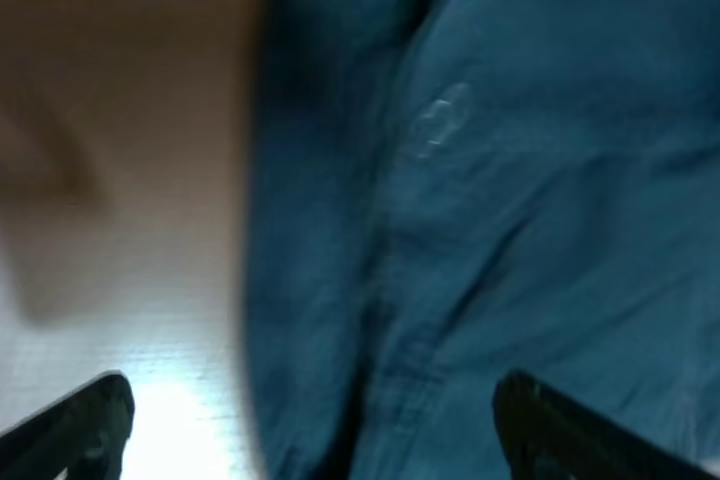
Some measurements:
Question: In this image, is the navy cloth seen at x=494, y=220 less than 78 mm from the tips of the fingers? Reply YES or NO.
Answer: NO.

